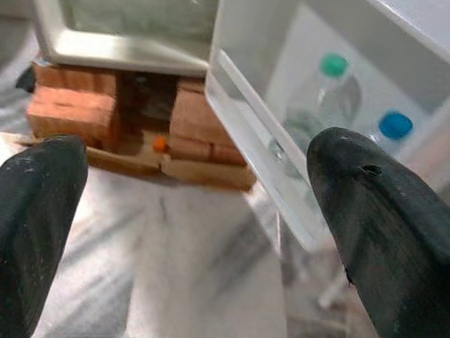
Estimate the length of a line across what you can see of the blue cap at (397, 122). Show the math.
Real size ≈ 2.7 cm
Edge pixels: (388, 138), (402, 114)
Apparent size = sqrt((402 - 388)^2 + (138 - 114)^2) = 28 px
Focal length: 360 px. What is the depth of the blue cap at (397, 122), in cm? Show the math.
Depth = focal length * real size / apparent size = 360 * 2.7 / 28 = 34.7 cm
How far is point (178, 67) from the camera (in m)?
0.812
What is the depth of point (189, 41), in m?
0.853
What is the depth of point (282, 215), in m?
0.533
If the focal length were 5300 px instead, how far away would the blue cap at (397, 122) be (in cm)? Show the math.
Depth = focal length * real size / apparent size = 5300 * 2.7 / 28 = 511.1 cm
